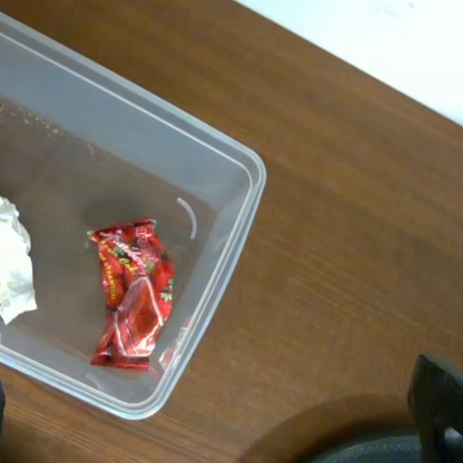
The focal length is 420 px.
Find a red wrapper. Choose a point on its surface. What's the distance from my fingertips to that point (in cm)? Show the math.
Where the fingertips would meet: at (206, 380), depth: about 9.5 cm
Red wrapper: at (137, 267), depth: about 32.1 cm
Ahead = object depth - fingertip depth = 32.1 - 9.5 = 22.6 cm
Right of the fingertips: about -5.4 cm
Down from the fingertips: about -0.7 cm
Total distance = sqrt(ahead^2 + right^2 + down^2) = sqrt(22.6^2 + (-5.4)^2 + (-0.7)^2) = 23.2 cm
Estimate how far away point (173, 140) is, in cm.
30.7
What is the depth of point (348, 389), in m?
0.36
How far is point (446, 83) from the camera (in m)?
0.43
